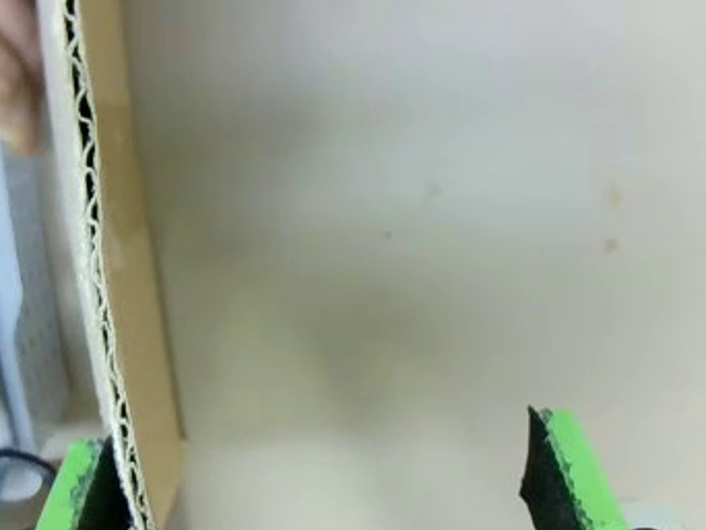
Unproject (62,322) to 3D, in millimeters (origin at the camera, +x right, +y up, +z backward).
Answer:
(-117, -23, -290)

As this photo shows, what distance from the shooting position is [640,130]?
11.97 inches

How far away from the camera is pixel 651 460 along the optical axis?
332mm

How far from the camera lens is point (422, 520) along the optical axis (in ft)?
1.08

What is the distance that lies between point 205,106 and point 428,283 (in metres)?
0.12

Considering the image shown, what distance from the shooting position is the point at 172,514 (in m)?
0.32

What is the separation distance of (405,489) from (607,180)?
16.0 centimetres

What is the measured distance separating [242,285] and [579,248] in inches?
5.57

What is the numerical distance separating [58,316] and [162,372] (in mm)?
48

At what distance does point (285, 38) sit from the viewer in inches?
11.36

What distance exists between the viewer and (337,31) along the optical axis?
0.29 metres

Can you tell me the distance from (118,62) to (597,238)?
0.683ft

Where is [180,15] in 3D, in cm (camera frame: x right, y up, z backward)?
(-6.7, 10.0, -28.4)

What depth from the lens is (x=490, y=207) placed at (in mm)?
306

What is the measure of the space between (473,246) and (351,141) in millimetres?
66

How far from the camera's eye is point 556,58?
0.973 feet

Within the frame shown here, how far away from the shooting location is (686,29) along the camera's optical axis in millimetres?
297

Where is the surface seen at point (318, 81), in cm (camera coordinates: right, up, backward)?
(-1.3, 7.2, -29.2)
